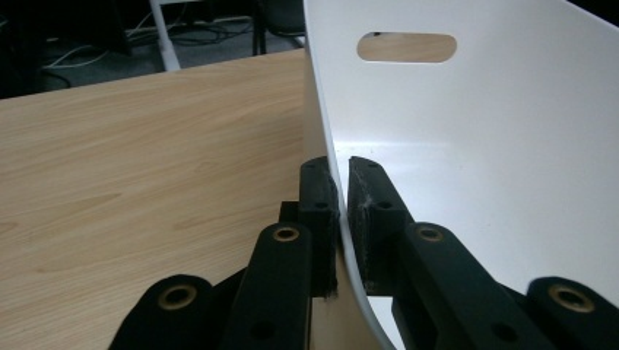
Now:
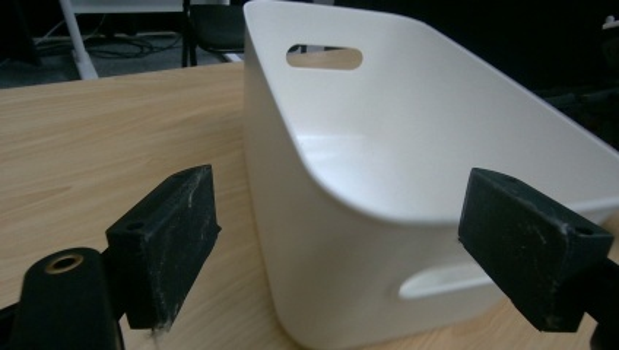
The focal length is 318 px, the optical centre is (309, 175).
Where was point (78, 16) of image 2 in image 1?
[162, 7]
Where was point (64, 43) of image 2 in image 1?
[153, 32]
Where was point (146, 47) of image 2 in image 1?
[222, 33]
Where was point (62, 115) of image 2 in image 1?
[122, 114]
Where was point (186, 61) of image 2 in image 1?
[256, 47]
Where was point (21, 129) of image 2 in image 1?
[85, 128]
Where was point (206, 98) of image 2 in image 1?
[265, 92]
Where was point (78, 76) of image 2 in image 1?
[162, 64]
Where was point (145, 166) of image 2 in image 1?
[194, 172]
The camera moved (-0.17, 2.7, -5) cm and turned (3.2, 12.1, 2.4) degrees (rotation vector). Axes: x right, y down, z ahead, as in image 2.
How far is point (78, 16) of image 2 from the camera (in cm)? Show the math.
Match in image 1: (162, 7)
Lens distortion: small
Corrected for the turn = (162, 7) rotated by (-3.2, -12.1, -2.4) degrees = (69, 17)
Disparity in x = 69 - 78 = -9 px, too small to triangulate
Depth by eye: about 167.9 cm
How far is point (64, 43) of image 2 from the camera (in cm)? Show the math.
Match in image 1: (153, 32)
Lens distortion: small
Corrected for the turn = (153, 32) rotated by (-3.2, -12.1, -2.4) degrees = (57, 43)
Disparity in x = 57 - 64 = -7 px, too small to triangulate
Depth by eye: about 165.3 cm
